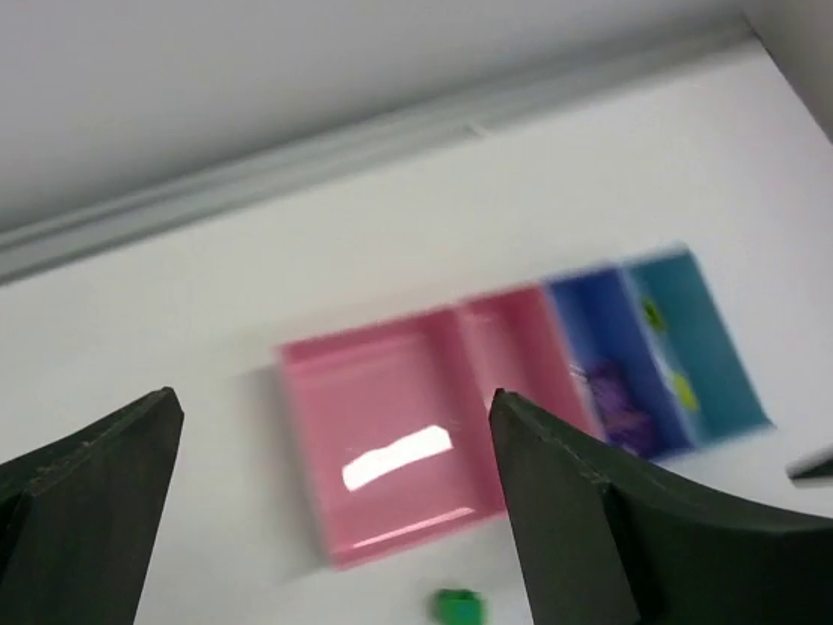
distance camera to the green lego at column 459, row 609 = 440 mm
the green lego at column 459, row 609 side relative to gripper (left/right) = Right
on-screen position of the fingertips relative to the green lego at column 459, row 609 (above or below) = Above
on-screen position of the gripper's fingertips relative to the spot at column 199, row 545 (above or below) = Above
